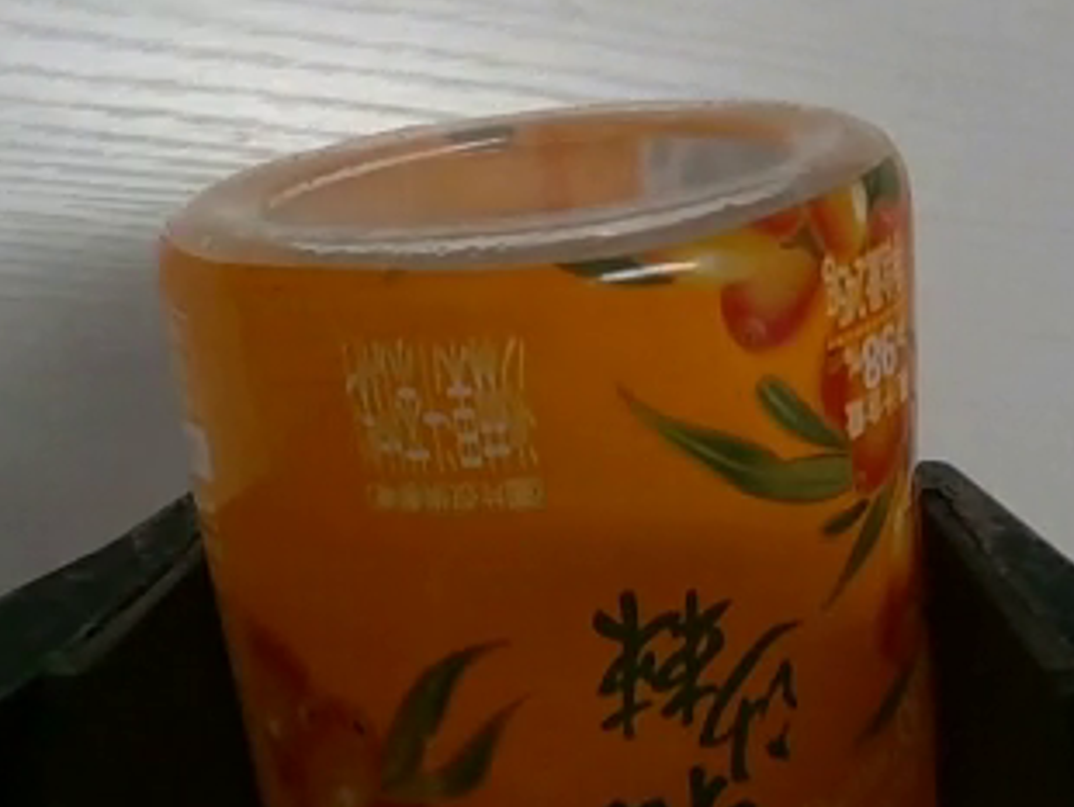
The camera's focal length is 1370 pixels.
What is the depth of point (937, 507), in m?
0.125
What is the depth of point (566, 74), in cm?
21.6
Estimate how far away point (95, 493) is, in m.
0.194
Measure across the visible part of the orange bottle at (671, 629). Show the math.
Real size: about 5.3 cm
Edges: (232, 649), (921, 619)
Size in the image = sqrt((921 - 232)^2 + (649 - 619)^2) = 690 px
